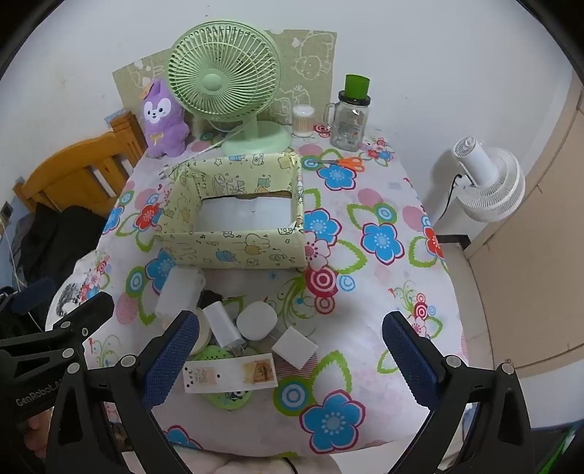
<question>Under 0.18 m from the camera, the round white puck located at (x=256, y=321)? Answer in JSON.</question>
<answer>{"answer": false}</answer>
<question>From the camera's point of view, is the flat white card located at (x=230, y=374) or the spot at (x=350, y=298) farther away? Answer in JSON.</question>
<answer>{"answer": "spot at (x=350, y=298)"}</answer>
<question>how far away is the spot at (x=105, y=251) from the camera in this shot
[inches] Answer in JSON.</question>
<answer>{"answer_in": 14.1}</answer>
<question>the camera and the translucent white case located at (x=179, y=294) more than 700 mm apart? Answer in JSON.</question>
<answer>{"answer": false}</answer>
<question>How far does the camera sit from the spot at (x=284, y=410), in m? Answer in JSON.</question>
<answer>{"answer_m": 0.237}</answer>
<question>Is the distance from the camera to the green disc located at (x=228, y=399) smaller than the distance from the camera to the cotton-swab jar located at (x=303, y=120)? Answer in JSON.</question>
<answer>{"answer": true}</answer>
